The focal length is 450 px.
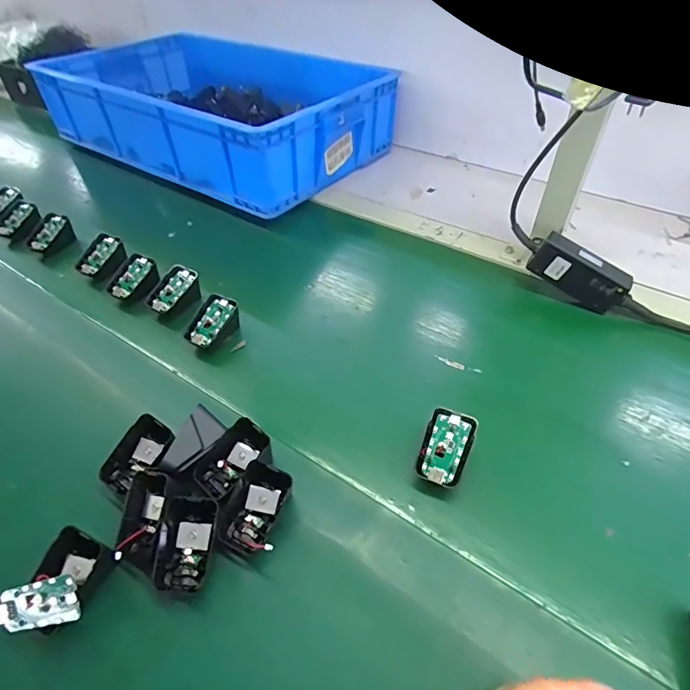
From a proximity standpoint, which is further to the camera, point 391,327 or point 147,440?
point 391,327

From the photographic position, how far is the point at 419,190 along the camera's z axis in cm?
81.5

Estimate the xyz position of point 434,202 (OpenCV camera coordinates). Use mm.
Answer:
(158, -251, 784)

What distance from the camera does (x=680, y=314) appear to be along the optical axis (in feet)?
1.859

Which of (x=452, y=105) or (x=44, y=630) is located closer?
(x=44, y=630)

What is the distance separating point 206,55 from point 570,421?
121.7 centimetres

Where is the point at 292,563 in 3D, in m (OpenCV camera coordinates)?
(-0.042, 0.177, 0.361)

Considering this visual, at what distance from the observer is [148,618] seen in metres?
0.335

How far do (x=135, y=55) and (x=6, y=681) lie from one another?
48.44 inches

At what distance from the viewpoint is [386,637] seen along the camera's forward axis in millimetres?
336

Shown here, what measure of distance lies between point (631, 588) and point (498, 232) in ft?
1.626

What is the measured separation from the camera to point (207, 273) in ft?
2.557

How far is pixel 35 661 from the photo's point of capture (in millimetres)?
318

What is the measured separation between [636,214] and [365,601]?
0.734 m

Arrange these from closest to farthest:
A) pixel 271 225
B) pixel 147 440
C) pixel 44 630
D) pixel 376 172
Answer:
pixel 44 630
pixel 147 440
pixel 271 225
pixel 376 172

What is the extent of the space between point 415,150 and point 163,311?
66.6cm

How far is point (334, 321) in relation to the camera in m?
0.586

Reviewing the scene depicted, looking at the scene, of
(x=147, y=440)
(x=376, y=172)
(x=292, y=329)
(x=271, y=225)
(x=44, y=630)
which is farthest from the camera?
(x=376, y=172)

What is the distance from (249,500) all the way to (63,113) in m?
0.963

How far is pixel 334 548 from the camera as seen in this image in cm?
36.6

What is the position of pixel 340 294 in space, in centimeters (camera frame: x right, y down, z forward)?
(-0.6, -7.0, 61.7)

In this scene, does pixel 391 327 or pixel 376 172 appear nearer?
pixel 391 327

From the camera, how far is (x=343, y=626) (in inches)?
13.46
